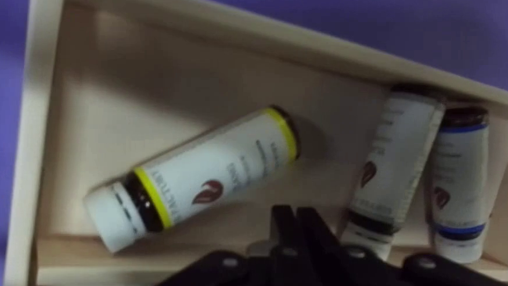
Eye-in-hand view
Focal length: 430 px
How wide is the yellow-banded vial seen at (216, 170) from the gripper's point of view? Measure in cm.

2.5 cm

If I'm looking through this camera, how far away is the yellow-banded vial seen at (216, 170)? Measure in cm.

15.0 cm

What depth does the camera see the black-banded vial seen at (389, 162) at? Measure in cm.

18.7 cm

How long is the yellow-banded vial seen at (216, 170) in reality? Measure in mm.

82 mm

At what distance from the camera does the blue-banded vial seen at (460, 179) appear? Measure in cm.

20.6 cm

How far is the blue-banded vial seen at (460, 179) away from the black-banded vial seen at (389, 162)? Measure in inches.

1.8 in

